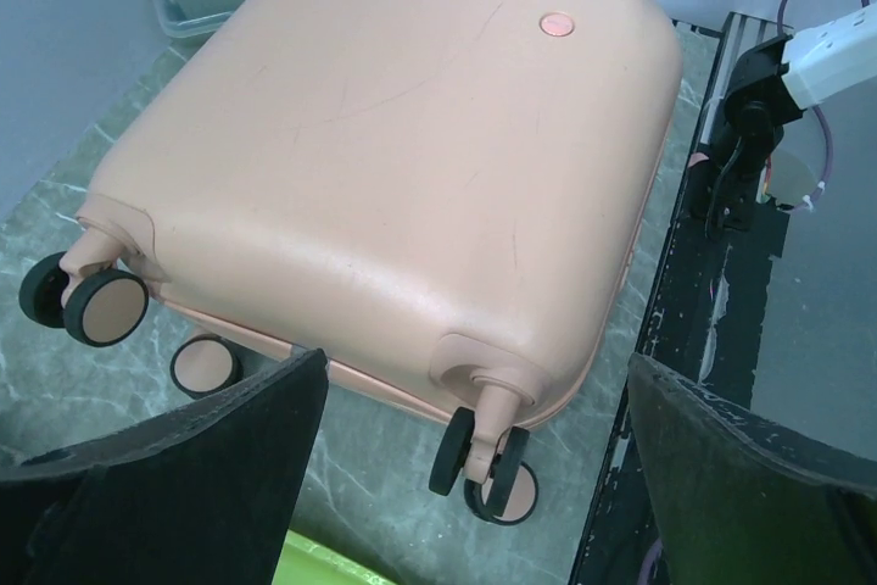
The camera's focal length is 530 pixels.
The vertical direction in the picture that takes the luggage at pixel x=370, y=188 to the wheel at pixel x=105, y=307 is down.
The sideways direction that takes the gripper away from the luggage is right.
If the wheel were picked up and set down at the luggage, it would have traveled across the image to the right.
